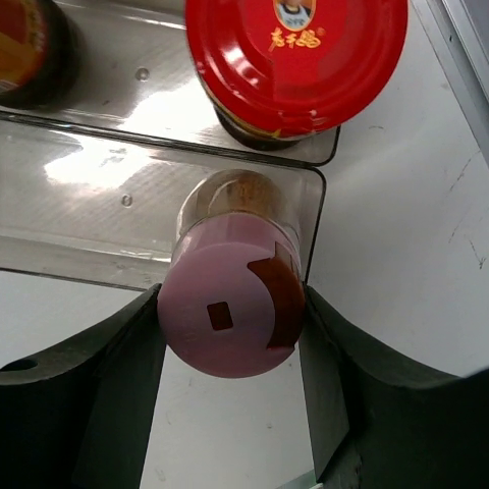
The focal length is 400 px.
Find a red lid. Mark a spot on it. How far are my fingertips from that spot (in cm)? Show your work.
Where the fingertips would meet: pixel (233, 295), depth ~ 14.9 cm
Red lid: pixel (294, 66), depth ~ 11.5 cm
Forward = object depth - fingertip depth = 11.5 - 14.9 = -3.4 cm
Right of the fingertips ~ 1.9 cm
Down from the fingertips ~ -7.0 cm
Straight-line distance = sqrt(forward**2 + right**2 + down**2) = sqrt((-3.4)**2 + 1.9**2 + (-7.0)**2) = 8.0 cm
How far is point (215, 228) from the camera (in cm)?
12.7
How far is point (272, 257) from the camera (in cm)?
12.0
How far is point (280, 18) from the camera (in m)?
0.112
